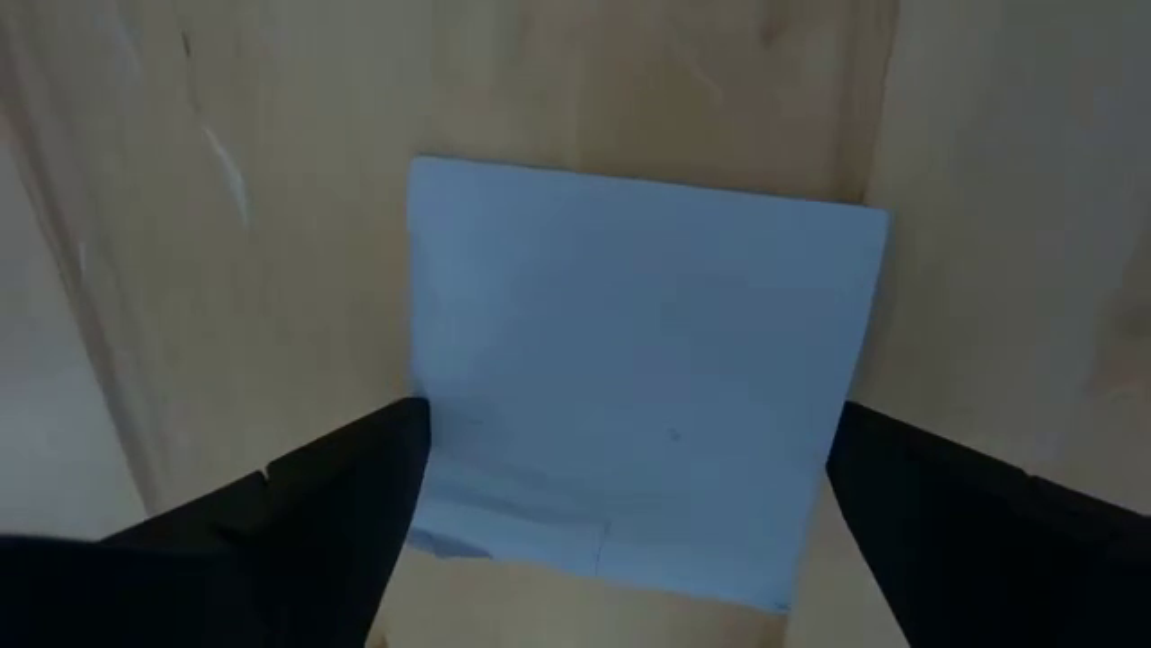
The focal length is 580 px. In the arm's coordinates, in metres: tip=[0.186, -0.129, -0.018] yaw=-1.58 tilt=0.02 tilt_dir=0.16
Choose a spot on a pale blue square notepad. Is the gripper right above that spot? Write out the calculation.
Pale blue square notepad: pixel (641, 308)
Spot straight below the gripper: (633, 431)
Error right in the image ≈ 0.000 m
Error up in the image ≈ 0.027 m
Image right, in the arm's axes = (cos(yaw), sin(yaw)) = (cos(-1.58), sin(-1.58)) = (-0.009, -1.000)
Image up, in the arm's axes = (-sin(yaw), cos(yaw)) = (1.000, -0.009)
Move = error right × image right + error up × image up = 0.000 × (-0.009, -1.000) + 0.027 × (1.000, -0.009) = (0.027, 0.000) m
New position = tip + move = (0.186, -0.129) + (0.027, 0.000) = (0.213, -0.129) m
Distance to move = √(0.027² + 0.000²) = 0.027 m
Lined up (within 0.02 m)? 0.027 ≥ 0.02, so no
